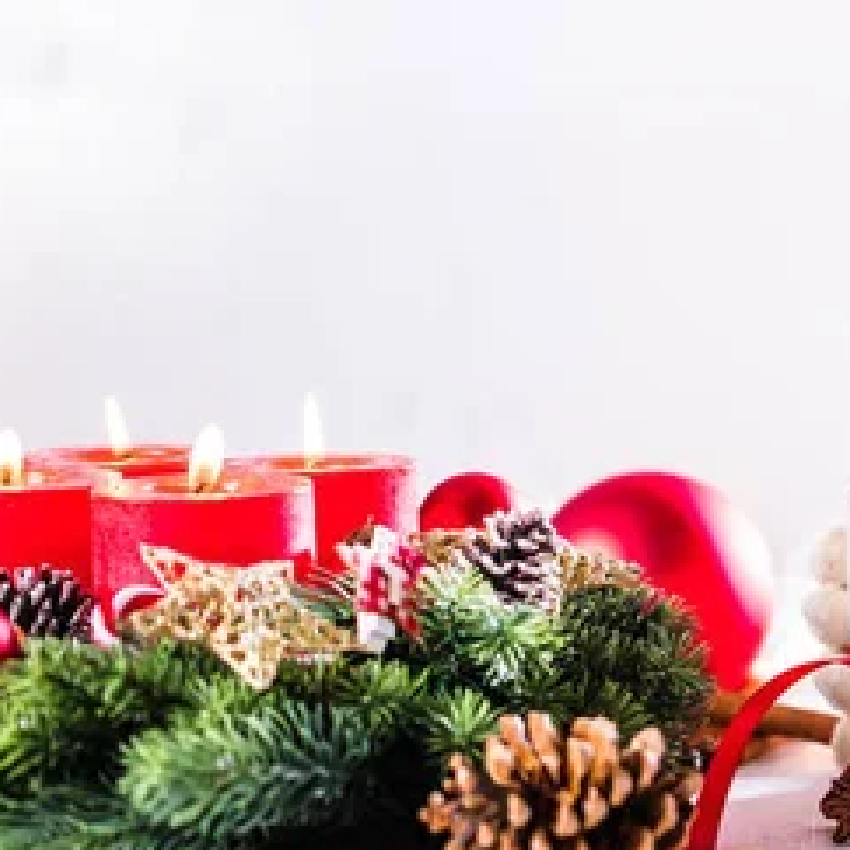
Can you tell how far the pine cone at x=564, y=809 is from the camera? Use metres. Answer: About 0.972 m from the camera.
